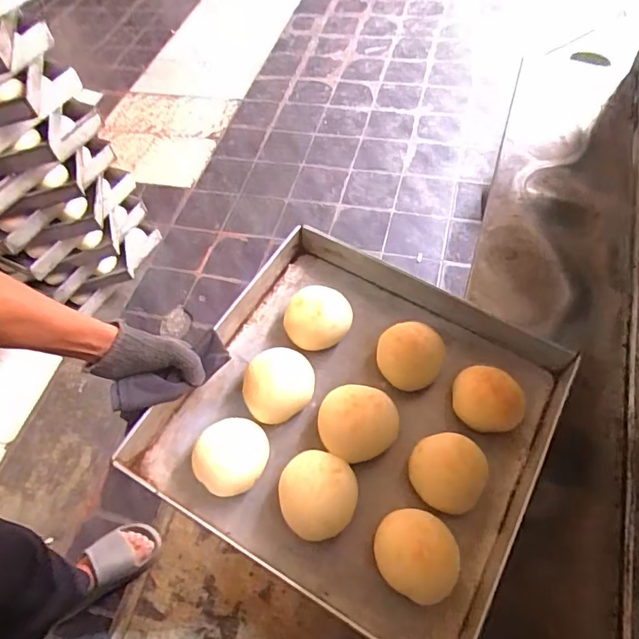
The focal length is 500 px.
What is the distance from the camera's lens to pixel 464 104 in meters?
2.148

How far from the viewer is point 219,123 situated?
2.254 metres

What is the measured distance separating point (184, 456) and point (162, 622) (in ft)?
2.400

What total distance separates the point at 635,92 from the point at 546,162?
306 mm

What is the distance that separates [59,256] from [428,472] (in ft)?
4.396

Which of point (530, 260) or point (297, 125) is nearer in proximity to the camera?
point (530, 260)

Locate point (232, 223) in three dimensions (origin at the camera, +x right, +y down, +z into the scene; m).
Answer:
(-0.335, -0.366, 1.920)

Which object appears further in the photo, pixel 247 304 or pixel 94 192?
pixel 94 192

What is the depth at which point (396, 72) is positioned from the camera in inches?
98.37

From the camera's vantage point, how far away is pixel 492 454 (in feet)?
2.250

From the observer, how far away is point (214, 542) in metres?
1.259

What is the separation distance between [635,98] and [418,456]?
3.184ft

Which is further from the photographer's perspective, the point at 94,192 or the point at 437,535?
the point at 94,192

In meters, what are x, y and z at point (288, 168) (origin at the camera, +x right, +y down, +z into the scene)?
(-0.131, -0.634, 2.103)

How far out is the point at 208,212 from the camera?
196.1cm

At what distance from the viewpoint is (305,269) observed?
2.788ft

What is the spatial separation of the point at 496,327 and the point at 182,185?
168.4cm

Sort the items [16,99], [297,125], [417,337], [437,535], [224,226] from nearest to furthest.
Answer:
[437,535], [417,337], [16,99], [224,226], [297,125]

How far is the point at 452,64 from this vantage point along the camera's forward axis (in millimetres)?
2413

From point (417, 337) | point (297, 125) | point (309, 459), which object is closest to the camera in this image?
point (309, 459)

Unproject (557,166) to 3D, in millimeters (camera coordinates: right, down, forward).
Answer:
(468, -300, 987)

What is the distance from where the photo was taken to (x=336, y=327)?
72.6 cm

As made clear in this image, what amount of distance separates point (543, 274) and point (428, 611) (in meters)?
0.560
